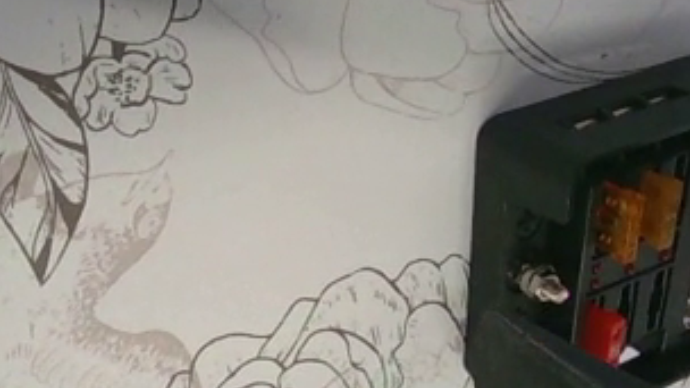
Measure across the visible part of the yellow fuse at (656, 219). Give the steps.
Actual size: about 1.8 cm
Endpoints: (652, 245), (664, 176)
Apparent size = sqrt((664 - 652)^2 + (245 - 176)^2) = 70 px
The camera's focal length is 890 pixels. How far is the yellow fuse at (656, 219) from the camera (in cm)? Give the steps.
Depth = focal length * actual size / apparent size = 890 * 1.8 / 70 = 22.9 cm
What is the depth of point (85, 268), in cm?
19.1
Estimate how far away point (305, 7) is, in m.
0.188
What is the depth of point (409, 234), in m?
0.230
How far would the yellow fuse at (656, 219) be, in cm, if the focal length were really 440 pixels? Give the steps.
Depth = focal length * actual size / apparent size = 440 * 1.8 / 70 = 11.3 cm
